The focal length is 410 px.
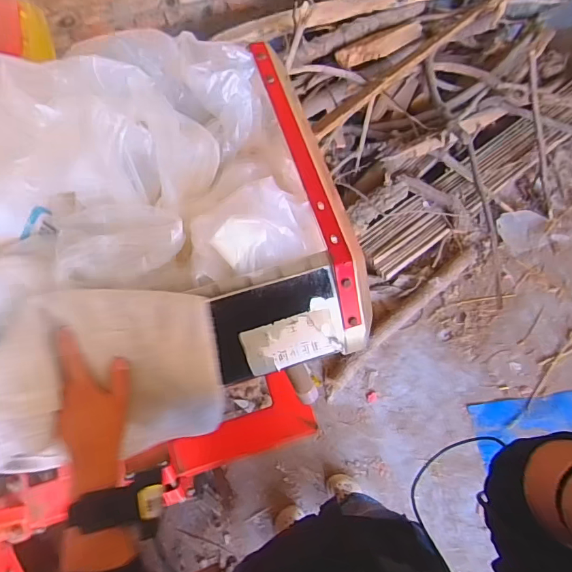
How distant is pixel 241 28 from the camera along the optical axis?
4.641ft

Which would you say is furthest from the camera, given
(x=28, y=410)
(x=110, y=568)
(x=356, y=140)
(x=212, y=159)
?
(x=356, y=140)

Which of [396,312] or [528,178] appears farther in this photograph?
[528,178]

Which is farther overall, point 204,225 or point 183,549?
point 183,549

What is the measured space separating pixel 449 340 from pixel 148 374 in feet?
3.886

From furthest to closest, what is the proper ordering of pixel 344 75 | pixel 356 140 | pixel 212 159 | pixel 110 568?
pixel 356 140, pixel 344 75, pixel 212 159, pixel 110 568

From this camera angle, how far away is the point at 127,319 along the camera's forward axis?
0.448 metres

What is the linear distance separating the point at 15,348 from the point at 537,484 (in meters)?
0.471

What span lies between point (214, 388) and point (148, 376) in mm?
78

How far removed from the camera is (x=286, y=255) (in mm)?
496

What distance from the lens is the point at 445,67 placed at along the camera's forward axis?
151.3 centimetres

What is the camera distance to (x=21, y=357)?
1.403ft

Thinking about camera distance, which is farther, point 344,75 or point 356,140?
point 356,140

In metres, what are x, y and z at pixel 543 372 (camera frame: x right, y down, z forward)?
(0.857, 0.288, 1.321)

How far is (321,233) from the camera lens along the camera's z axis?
495 mm

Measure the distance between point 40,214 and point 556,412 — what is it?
1467 mm

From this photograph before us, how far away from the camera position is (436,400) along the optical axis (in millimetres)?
1366

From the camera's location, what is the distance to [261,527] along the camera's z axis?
1254 millimetres

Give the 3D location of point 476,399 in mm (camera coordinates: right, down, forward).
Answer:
(653, 390, 1363)

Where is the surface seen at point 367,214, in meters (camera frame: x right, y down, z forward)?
(0.291, -0.249, 1.476)

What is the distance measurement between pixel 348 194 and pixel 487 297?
62.7 cm

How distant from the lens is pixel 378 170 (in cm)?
150.3

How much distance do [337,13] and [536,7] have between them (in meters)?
0.890
